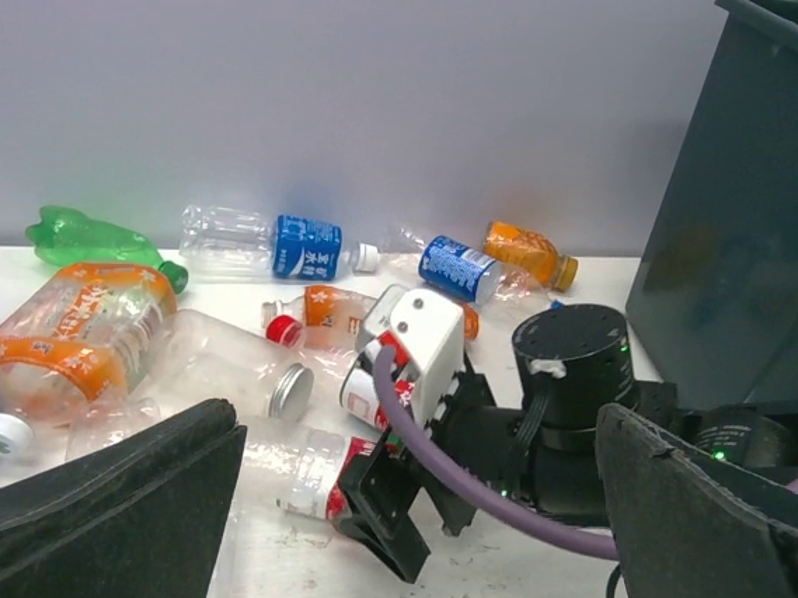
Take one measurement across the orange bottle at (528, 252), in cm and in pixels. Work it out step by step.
True size ≈ 11.6 cm
Endpoints: (489, 230), (573, 277)
Size in the image = sqrt((573 - 489)^2 + (277 - 230)^2) = 96 px
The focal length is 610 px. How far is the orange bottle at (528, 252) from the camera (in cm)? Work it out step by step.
Depth = focal length * true size / size in the image = 610 * 11.6 / 96 = 73.7 cm
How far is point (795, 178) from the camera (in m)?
0.45
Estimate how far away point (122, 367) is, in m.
0.48
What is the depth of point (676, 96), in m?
0.68
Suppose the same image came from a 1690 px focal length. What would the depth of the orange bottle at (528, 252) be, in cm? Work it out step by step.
Depth = focal length * true size / size in the image = 1690 * 11.6 / 96 = 204.2 cm
